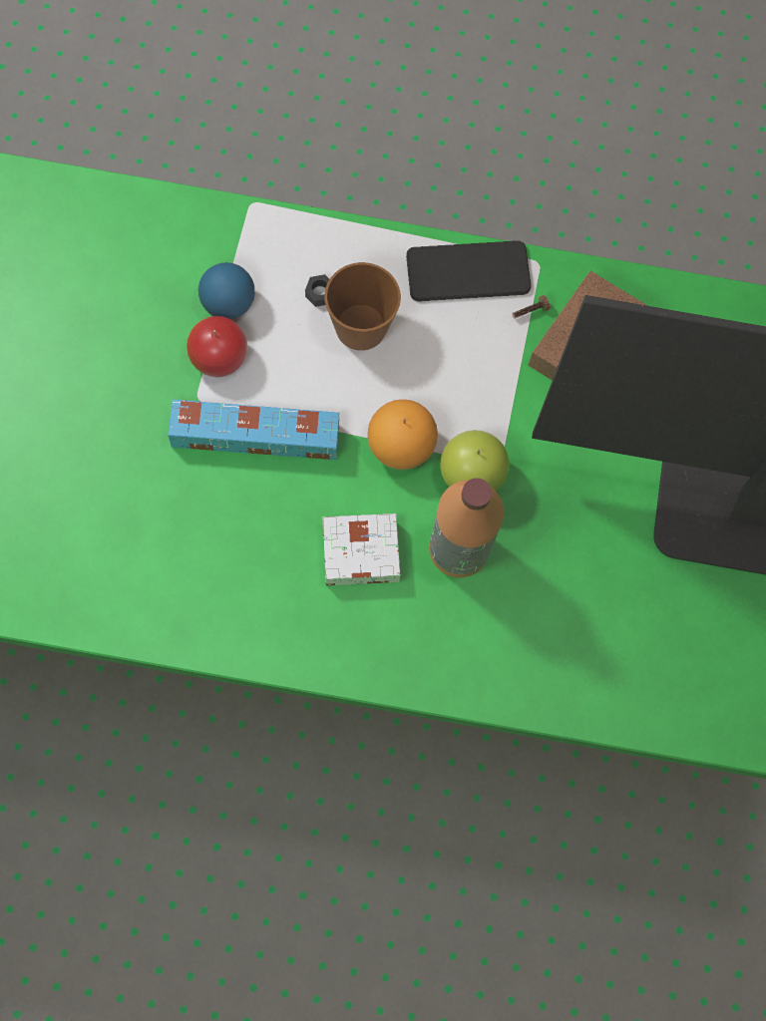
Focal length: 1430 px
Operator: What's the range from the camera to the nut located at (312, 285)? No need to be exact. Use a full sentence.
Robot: The camera is separated from the nut located at (312, 285) by 1.7 m.
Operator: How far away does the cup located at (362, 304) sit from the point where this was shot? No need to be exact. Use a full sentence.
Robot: In this image, the depth of the cup located at (362, 304) is roughly 1.7 m.
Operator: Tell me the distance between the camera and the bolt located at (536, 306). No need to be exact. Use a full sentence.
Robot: Looking through the camera, the bolt located at (536, 306) is about 1.7 m away.
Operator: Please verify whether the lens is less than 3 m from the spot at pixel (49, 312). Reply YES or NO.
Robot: YES
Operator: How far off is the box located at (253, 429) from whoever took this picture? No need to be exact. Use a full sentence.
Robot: The box located at (253, 429) has a depth from the camera of 1.6 m.
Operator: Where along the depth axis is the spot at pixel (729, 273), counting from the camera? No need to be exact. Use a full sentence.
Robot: From the look of it, the spot at pixel (729, 273) is 2.6 m from the camera.
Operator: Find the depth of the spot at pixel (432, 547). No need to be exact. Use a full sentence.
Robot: The z-distance from the camera to the spot at pixel (432, 547) is 1.6 m.
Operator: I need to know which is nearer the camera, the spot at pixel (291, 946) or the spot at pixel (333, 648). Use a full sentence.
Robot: Of the two, the spot at pixel (291, 946) and the spot at pixel (333, 648), the one nearest the camera is the spot at pixel (333, 648).
